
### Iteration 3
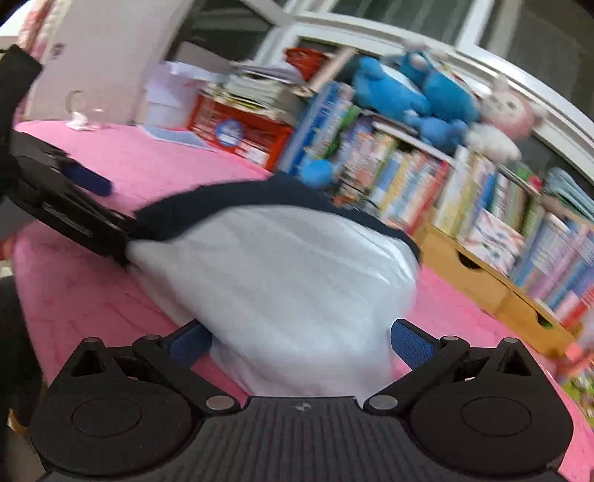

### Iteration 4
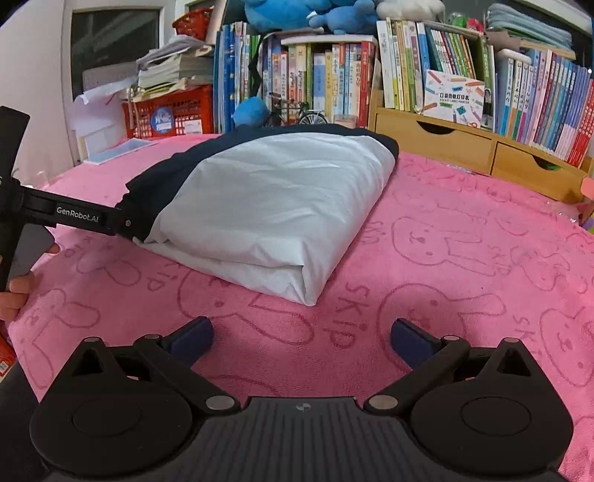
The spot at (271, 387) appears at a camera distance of 125 mm.
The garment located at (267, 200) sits 203 mm from the camera.

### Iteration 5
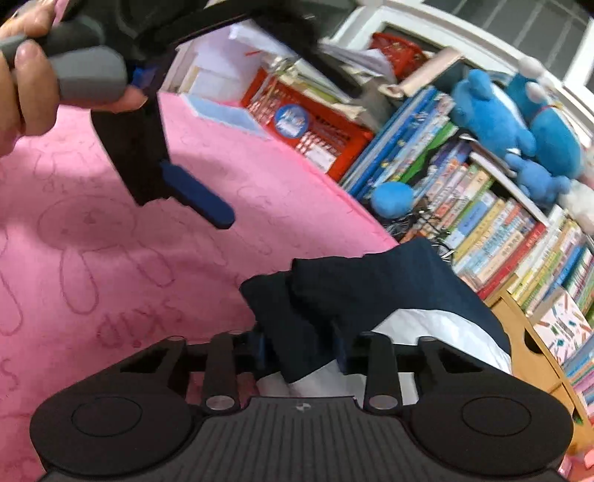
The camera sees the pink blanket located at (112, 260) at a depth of 141 mm.
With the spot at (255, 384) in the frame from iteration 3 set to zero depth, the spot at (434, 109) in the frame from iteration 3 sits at 402 mm.
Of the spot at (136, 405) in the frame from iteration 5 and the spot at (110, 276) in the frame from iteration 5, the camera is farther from the spot at (110, 276) in the frame from iteration 5.

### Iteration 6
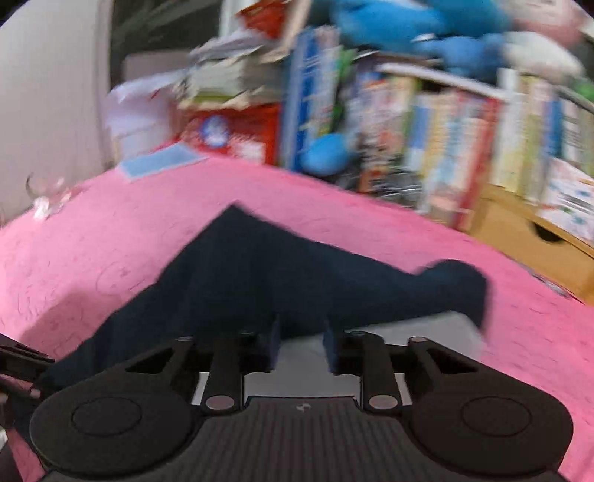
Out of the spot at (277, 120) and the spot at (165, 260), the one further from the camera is the spot at (277, 120).
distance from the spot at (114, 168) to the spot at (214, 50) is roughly 342 mm

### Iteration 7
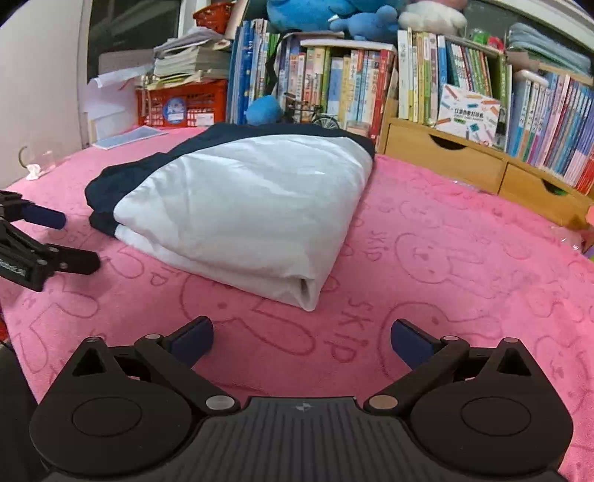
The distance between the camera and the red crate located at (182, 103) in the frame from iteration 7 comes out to 600 mm.
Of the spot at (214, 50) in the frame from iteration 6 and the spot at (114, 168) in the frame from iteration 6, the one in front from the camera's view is the spot at (214, 50) in the frame from iteration 6.
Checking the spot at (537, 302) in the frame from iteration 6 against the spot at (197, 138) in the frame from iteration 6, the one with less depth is the spot at (537, 302) in the frame from iteration 6.
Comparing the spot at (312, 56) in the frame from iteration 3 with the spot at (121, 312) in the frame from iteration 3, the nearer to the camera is the spot at (121, 312) in the frame from iteration 3.
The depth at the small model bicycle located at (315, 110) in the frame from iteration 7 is 543 mm.
